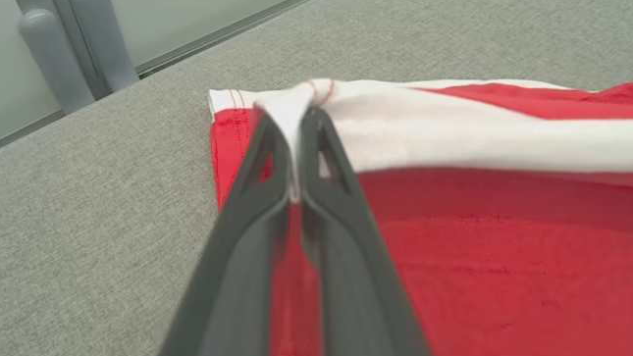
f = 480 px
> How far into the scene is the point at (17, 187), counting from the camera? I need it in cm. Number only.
24.3
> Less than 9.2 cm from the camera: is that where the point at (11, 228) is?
No.
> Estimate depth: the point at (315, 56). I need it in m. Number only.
0.306
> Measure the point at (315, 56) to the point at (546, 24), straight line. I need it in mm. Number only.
169
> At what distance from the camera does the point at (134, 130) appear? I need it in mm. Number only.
266
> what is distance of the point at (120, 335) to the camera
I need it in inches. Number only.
8.0
